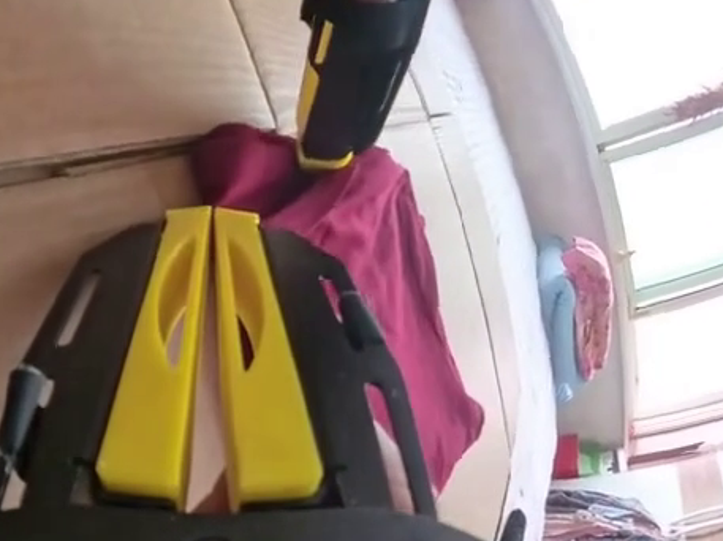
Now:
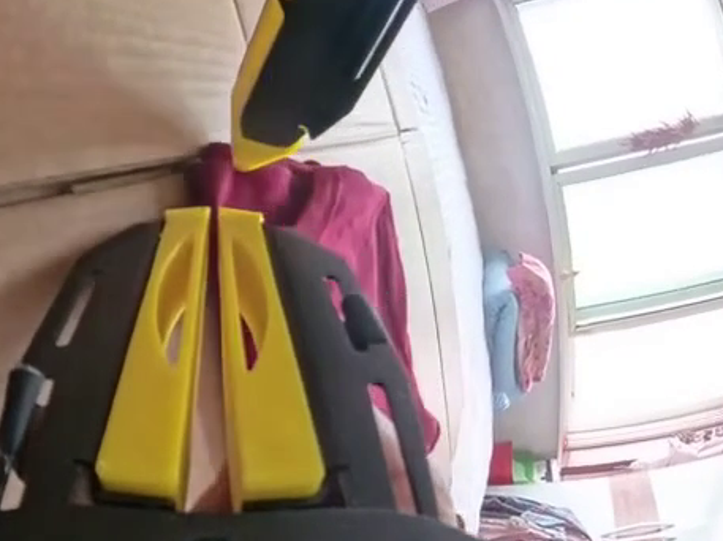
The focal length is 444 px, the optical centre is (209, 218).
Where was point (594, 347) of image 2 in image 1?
[654, 328]
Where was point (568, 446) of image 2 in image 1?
[635, 434]
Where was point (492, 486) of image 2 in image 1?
[557, 480]
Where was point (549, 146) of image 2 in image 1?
[594, 123]
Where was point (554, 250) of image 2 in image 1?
[607, 231]
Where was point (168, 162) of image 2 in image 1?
[169, 144]
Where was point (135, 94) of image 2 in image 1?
[126, 81]
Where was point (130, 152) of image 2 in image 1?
[124, 135]
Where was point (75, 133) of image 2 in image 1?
[66, 119]
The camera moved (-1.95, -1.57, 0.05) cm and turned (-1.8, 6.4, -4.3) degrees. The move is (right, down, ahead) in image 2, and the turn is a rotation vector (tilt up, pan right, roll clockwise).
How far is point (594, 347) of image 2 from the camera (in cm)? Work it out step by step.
Match in image 1: (654, 328)
Lens distortion: too large to triangulate
Depth by eye ≈ 181.2 cm
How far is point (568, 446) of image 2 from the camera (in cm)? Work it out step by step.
Match in image 1: (635, 434)
Lens distortion: too large to triangulate
Depth by eye ≈ 184.9 cm
